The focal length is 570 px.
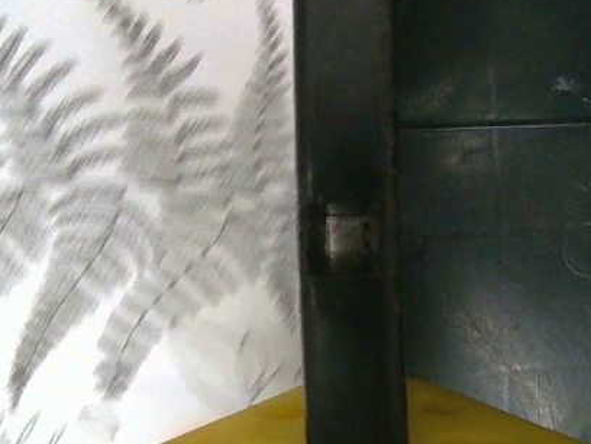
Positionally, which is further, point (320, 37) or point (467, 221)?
point (467, 221)

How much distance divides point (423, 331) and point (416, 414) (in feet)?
0.18

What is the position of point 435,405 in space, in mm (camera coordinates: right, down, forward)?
(20, 26, 79)

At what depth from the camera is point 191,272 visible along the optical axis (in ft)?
0.45

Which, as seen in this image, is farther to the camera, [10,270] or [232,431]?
[10,270]

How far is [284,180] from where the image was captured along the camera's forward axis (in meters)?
0.13

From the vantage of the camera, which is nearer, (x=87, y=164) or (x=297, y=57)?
(x=297, y=57)

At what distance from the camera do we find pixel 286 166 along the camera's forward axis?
13.4 cm

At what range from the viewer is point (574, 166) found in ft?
0.42

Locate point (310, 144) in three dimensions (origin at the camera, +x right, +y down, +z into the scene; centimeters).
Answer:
(0.2, -0.9, 6.2)

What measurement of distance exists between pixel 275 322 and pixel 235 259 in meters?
0.02

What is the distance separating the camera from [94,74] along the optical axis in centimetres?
13.9

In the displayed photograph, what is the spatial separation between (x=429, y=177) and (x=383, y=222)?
0.07 metres

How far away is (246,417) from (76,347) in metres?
0.07

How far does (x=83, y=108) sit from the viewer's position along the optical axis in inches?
5.49

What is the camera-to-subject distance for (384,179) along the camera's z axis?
6.1 centimetres

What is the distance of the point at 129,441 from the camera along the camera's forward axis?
0.447 feet

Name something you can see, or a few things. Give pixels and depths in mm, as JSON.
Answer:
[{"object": "black bin", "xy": [580, 216], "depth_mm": 129}]
